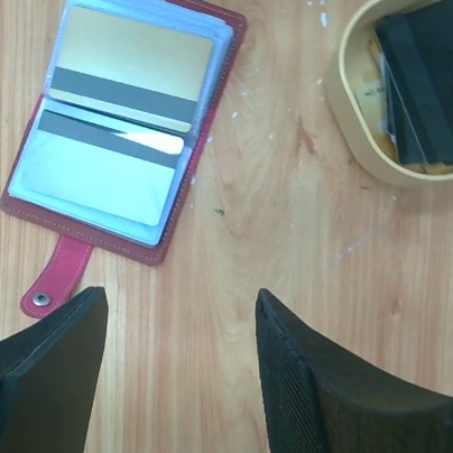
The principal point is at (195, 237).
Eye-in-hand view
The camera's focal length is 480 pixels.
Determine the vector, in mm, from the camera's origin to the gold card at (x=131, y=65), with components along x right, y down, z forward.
(-36, -99, 277)
